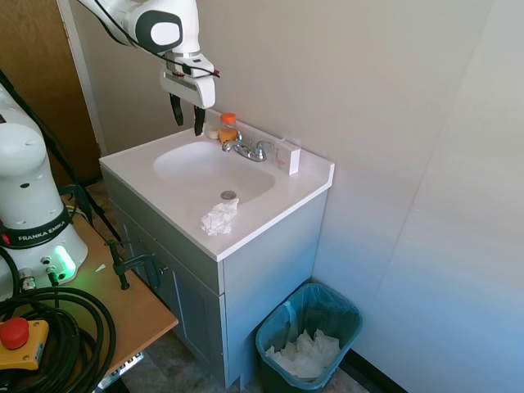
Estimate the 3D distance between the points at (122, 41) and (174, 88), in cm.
16.8
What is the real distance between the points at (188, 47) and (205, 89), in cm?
10.4
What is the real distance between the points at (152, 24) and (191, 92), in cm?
18.7
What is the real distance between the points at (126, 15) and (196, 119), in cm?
28.1
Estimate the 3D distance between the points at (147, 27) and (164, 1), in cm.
7.8
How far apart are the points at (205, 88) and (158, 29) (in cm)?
16.4
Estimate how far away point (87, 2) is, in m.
0.676
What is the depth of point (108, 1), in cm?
70.4
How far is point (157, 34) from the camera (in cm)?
69.1
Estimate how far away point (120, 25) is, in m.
0.709
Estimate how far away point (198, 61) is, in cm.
78.9
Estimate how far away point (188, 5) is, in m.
0.729
